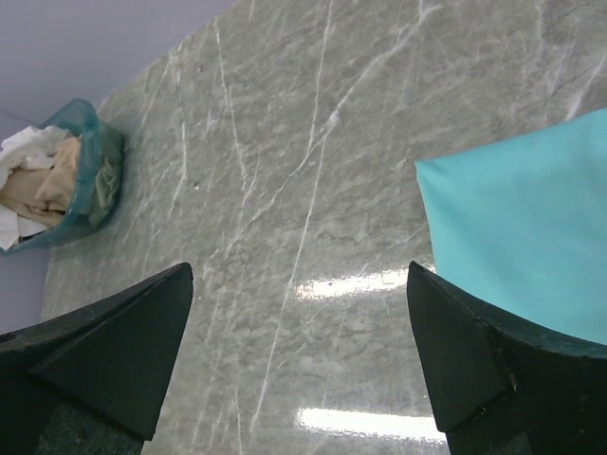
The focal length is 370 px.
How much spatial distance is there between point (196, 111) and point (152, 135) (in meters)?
0.12

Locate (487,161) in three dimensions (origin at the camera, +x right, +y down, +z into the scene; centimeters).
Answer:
(13.5, -4.9, 28.3)

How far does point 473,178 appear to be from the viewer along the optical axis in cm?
28.5

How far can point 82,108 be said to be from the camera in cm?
63.5

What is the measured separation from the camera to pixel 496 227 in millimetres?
268

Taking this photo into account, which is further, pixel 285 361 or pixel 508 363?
pixel 285 361

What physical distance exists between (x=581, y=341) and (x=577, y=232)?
20.6 cm

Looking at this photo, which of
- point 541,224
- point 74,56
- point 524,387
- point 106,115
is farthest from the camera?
point 106,115

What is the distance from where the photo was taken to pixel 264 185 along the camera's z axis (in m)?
0.46

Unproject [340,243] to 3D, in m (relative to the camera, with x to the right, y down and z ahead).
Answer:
(0.029, 0.018, 0.379)

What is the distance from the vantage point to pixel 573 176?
0.25 metres

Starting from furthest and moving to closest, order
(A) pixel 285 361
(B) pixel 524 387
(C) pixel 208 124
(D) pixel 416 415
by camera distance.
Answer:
(C) pixel 208 124
(A) pixel 285 361
(D) pixel 416 415
(B) pixel 524 387

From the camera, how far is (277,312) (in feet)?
1.34

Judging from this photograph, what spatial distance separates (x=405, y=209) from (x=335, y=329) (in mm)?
134

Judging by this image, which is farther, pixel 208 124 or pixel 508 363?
pixel 208 124

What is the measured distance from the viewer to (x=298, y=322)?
390mm

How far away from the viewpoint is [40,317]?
2.545 feet

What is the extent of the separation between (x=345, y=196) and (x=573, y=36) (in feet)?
0.75

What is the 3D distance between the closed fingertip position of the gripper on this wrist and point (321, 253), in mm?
241

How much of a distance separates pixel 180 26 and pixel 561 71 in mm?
574

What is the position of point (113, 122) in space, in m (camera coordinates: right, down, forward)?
(-0.395, -0.206, 0.740)

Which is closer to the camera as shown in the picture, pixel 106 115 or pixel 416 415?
pixel 416 415

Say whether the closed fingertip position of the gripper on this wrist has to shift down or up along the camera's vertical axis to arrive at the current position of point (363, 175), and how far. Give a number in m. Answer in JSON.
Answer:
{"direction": "up", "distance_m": 0.069}

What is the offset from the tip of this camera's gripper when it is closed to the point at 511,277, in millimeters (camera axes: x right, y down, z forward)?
(143, 17, 105)

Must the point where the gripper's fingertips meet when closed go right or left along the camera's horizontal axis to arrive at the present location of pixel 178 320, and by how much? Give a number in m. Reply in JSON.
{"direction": "left", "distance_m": 0.042}

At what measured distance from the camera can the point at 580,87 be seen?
281 mm

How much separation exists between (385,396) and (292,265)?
160 mm
